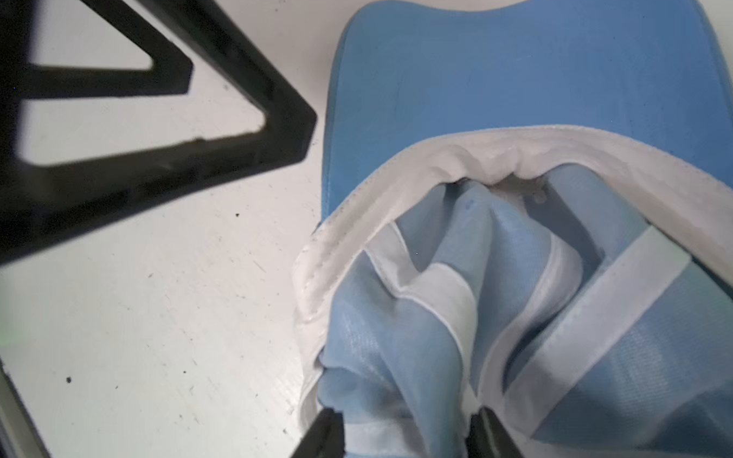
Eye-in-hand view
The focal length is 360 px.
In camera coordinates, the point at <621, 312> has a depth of 11.0 centimeters.
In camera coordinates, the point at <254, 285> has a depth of 21.4 centimeters.
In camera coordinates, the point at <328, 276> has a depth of 14.3 centimeters.
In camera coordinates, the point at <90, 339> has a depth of 24.4 centimeters.
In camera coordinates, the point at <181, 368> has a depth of 21.8 centimeters.
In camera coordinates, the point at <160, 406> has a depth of 21.8 centimeters.
